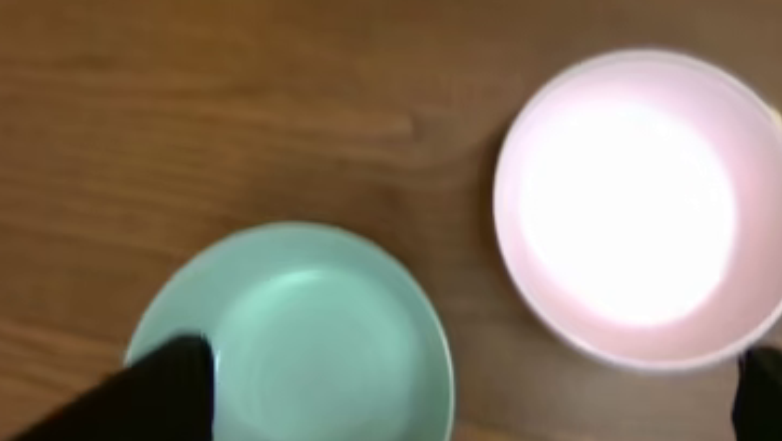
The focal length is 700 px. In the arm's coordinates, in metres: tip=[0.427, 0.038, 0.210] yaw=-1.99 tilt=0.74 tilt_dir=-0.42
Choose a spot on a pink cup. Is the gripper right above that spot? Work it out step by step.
Pink cup: pixel (653, 204)
Going straight down, the gripper lands at: (477, 337)
Offset right in the image ≈ 0.079 m
Offset up in the image ≈ 0.057 m
Image right, in the arm's axes = (cos(yaw), sin(yaw)) = (cos(-1.99), sin(-1.99)) = (-0.407, -0.913)
Image up, in the arm's axes = (-sin(yaw), cos(yaw)) = (0.913, -0.407)
Move = offset right × image right + offset up × image up = 0.079 × (-0.407, -0.913) + 0.057 × (0.913, -0.407) = (0.020, -0.095) m
Target = tip + move = (0.427, 0.038) + (0.020, -0.095) = (0.447, -0.057) m
Distance to move = √(0.020² + (-0.095)²) = 0.097 m
Lined up (within 0.02 m)? 0.097 ≥ 0.02, so no
